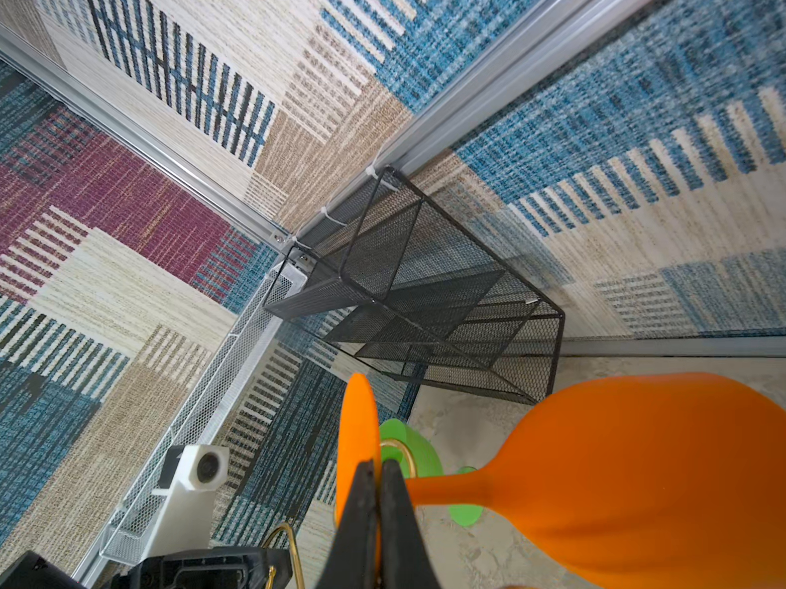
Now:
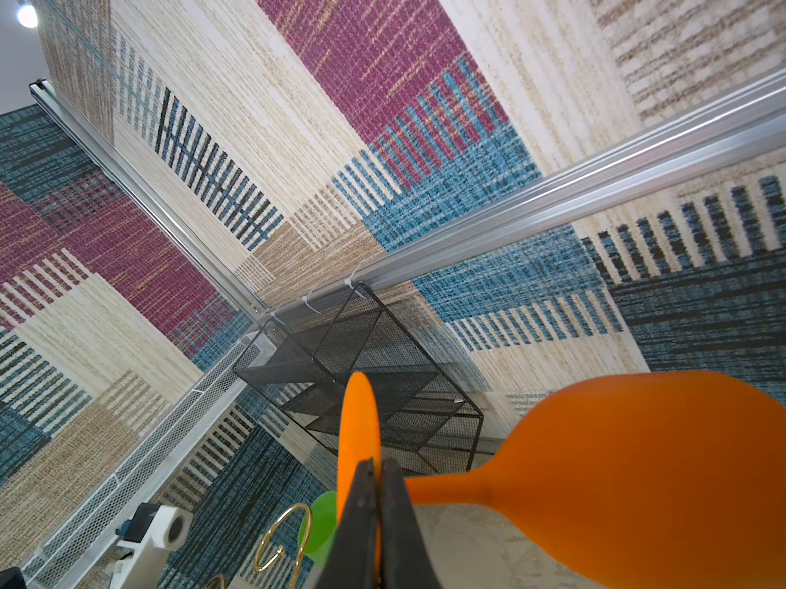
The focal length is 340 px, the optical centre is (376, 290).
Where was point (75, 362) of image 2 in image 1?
[101, 326]
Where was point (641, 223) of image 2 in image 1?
out of view
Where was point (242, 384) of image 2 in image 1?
[278, 321]
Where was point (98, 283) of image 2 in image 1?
[100, 239]
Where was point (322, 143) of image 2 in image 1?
out of view
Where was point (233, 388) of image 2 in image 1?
[270, 327]
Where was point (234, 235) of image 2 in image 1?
[228, 151]
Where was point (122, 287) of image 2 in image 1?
[128, 238]
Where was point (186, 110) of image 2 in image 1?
out of view
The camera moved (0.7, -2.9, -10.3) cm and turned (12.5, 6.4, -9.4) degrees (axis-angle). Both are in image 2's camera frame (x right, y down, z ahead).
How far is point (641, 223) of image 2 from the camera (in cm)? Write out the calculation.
Same point in image 1: out of view, so can't triangulate
Depth by eye ≈ 29.2 cm
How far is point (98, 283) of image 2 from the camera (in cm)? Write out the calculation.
Same point in image 1: (100, 239)
Lens distortion: small
Corrected for the turn = (100, 239) rotated by (-12.5, -6.4, 9.4) degrees = (46, 261)
Shift in x = 46 - 98 = -52 px
Pixels from centre = 46 - 376 = -330 px
Depth = (focal length · move right - pixels from centre · move ahead) / shift = (340 · 0.7 - (-330) · (-10.3)) / (-52) = (238 - 3399) / (-52) = -3161 / (-52) = 60.8 cm
